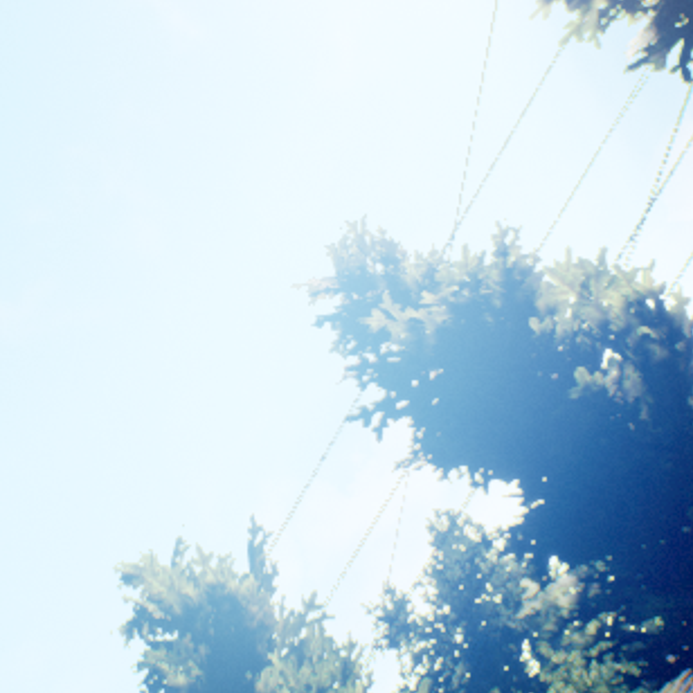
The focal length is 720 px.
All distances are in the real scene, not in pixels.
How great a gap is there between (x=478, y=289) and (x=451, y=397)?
1280 millimetres

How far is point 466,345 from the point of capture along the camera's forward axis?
8.54m

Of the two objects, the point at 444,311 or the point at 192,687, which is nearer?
the point at 444,311

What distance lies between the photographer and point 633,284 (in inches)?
279

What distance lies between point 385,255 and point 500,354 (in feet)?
7.59

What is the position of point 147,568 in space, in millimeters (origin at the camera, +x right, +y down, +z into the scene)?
(-2997, 3251, 10665)

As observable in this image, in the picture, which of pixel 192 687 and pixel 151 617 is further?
pixel 151 617

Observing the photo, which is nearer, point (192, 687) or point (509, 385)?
point (509, 385)

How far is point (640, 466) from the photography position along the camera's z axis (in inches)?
257

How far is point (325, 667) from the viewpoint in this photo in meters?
8.95

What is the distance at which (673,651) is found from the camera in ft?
23.9

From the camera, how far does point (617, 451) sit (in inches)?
282

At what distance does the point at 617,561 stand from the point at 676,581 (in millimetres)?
788

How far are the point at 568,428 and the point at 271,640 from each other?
5072mm

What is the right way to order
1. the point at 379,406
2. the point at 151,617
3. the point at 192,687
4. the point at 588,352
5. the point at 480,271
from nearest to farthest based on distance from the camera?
the point at 588,352 < the point at 480,271 < the point at 379,406 < the point at 192,687 < the point at 151,617

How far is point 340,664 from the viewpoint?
994cm

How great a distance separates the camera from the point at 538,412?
7.79m

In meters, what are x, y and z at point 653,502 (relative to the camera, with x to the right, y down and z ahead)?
(2.68, 1.36, 6.95)

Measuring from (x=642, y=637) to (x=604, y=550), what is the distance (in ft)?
4.20

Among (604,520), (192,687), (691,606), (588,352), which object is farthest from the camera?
(192,687)

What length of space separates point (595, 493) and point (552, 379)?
176 centimetres

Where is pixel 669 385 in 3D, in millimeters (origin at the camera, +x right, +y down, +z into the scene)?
(3173, 355, 7720)

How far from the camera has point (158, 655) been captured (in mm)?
9224
